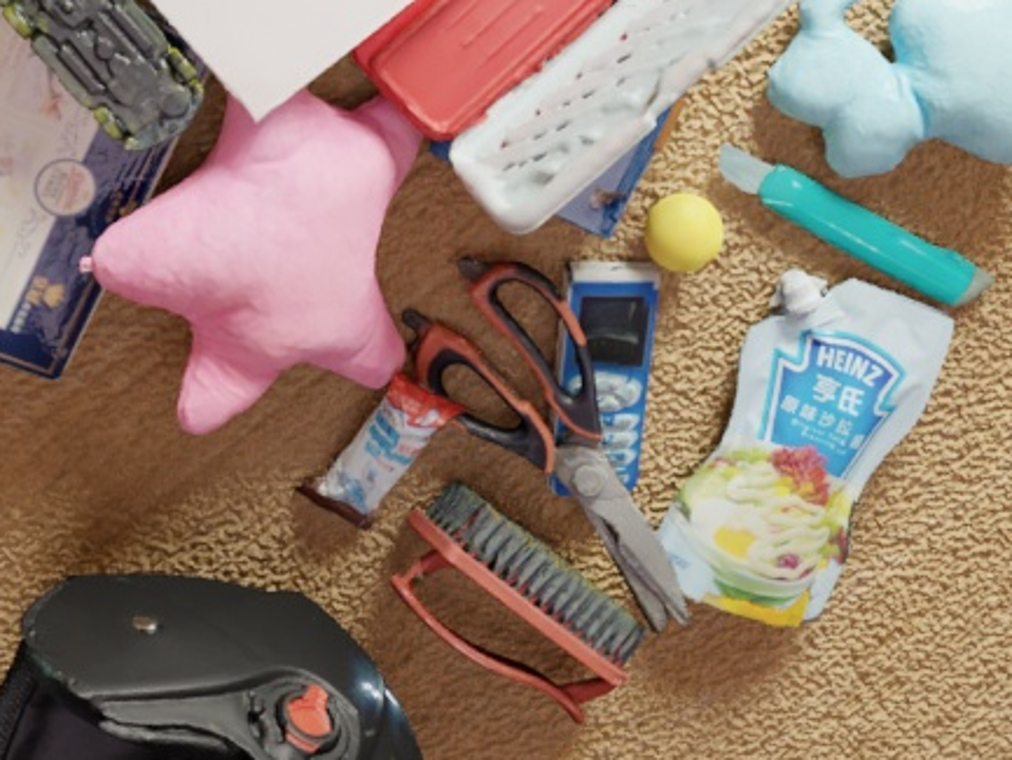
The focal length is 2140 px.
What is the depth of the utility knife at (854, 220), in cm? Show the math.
Edge pixels: (718, 159), (980, 295)
Real size across the line of sight ≈ 15.4 cm
Apparent size = √((980 - 718)² + (295 - 159)²) = 295 px
Depth = focal length × real size / apparent size = 2140 × 15.4 / 295 = 111.7 cm
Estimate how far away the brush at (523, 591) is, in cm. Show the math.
Edge pixels: (408, 518), (625, 681)
Real size across the line of sight ≈ 14.0 cm
Apparent size = √((625 - 408)² + (681 - 518)²) = 271 px
Depth = focal length × real size / apparent size = 2140 × 14.0 / 271 = 110.6 cm
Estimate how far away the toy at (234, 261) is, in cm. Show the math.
Edge pixels: (232, 101), (232, 419)
Real size across the line of sight ≈ 14.8 cm
Apparent size = 419 - 101 = 318 px
Depth = focal length × real size / apparent size = 2140 × 14.8 / 318 = 99.6 cm
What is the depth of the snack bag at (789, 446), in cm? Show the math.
Edge pixels: (874, 284), (728, 610)
Real size across the line of sight ≈ 19.0 cm
Apparent size = √((874 - 728)² + (610 - 284)²) = 357 px
Depth = focal length × real size / apparent size = 2140 × 19.0 / 357 = 113.9 cm
